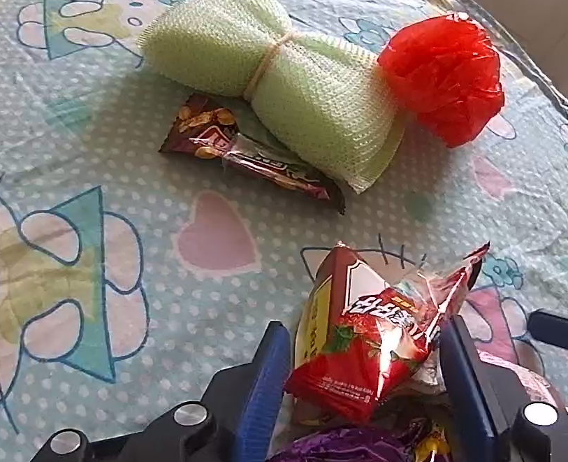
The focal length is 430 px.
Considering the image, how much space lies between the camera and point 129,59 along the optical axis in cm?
19.7

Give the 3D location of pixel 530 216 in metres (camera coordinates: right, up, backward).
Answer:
(0.147, 0.009, -0.229)

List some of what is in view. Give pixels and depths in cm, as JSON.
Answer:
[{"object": "crinkled red snack wrapper", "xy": [367, 346], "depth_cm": 11.2}, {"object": "cartoon-cat tablecloth", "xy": [10, 177], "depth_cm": 14.9}, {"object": "crumpled red plastic bag", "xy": [444, 73], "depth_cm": 18.2}, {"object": "brown candy wrapper", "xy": [248, 151], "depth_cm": 17.7}]

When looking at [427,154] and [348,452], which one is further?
[427,154]

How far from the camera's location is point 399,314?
12.1 centimetres

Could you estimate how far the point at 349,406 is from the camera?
0.106 metres

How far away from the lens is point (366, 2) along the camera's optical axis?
298mm

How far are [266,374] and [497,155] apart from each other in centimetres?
22.2

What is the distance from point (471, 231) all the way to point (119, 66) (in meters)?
0.197

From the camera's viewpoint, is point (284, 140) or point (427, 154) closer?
point (284, 140)

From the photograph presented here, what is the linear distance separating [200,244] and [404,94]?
0.372 ft

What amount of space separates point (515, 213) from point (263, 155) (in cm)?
15.1

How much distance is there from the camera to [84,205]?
6.06 inches

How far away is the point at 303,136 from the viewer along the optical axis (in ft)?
0.580

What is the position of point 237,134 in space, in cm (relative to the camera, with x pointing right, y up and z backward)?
(-2.0, 4.1, -17.9)

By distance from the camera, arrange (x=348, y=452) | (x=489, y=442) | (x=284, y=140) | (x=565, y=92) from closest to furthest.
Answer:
(x=489, y=442) < (x=348, y=452) < (x=284, y=140) < (x=565, y=92)

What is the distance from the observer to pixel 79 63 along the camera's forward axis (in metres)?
0.187

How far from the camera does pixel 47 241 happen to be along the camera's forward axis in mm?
142
